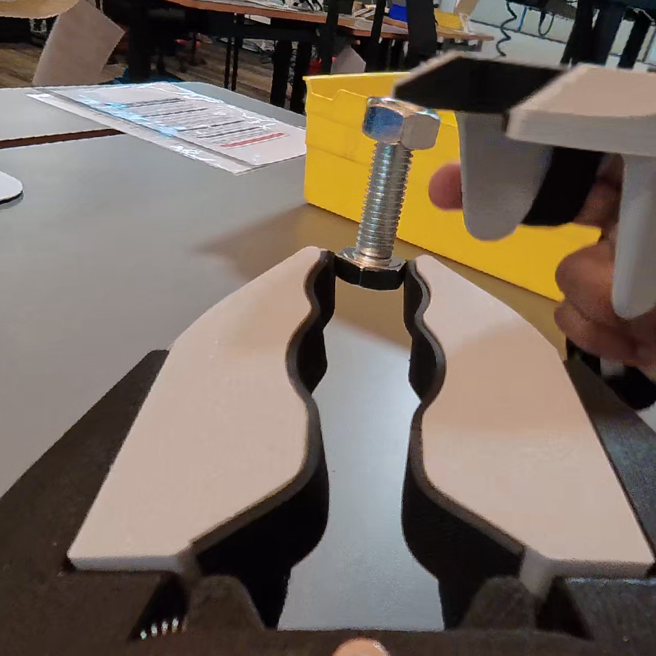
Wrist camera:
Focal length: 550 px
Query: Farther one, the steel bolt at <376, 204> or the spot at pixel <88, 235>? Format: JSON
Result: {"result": "spot at pixel <88, 235>"}
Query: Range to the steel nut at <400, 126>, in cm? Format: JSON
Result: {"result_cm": 11.6}
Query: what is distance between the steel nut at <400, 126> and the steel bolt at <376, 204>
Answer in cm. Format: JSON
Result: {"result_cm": 1.9}
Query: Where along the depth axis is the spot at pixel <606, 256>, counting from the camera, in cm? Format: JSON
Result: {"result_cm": 18.3}
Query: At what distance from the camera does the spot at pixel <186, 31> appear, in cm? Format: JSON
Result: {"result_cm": 234.7}
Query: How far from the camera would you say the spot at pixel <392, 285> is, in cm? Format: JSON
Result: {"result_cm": 13.4}
